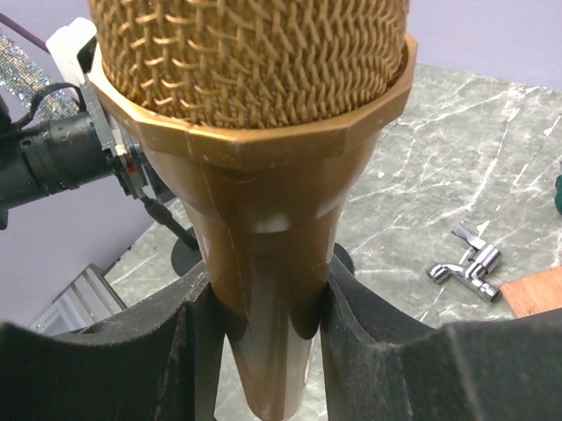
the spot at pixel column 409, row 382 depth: 5 centimetres.
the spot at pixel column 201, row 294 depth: 10 centimetres.
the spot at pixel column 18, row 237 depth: 64 centimetres.
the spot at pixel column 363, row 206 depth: 60 centimetres.
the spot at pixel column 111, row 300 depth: 68 centimetres.
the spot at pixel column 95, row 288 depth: 71 centimetres.
